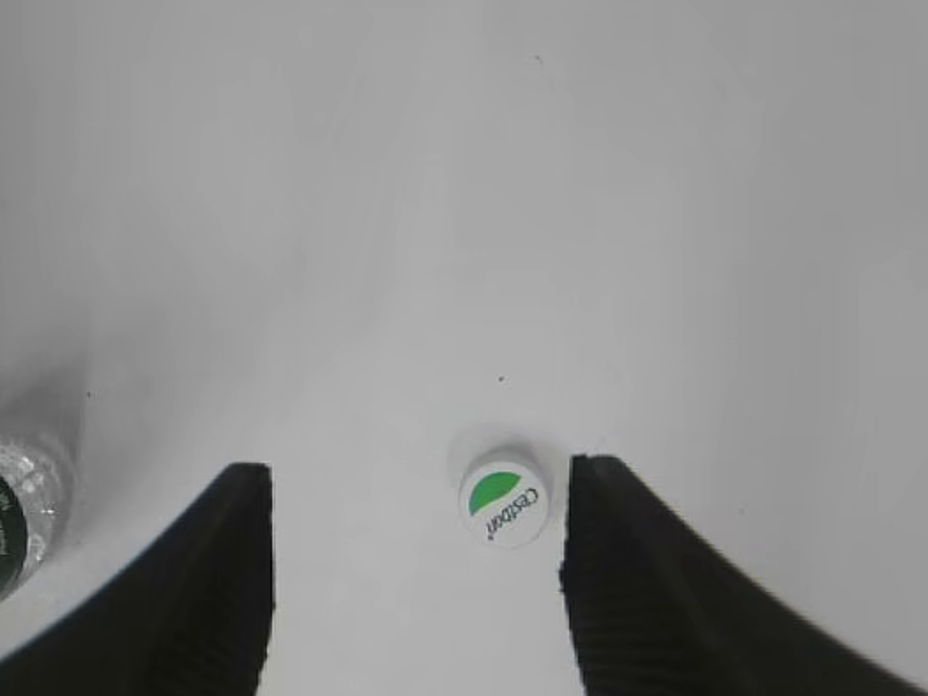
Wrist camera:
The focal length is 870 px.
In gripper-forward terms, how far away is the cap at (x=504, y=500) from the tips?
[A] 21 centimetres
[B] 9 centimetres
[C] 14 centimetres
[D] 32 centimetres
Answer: C
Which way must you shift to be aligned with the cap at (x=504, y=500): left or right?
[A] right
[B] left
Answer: A
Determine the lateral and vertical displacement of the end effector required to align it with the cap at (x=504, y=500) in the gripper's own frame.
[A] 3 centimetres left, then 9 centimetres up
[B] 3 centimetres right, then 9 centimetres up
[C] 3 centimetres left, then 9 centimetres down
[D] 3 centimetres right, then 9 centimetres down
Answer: D
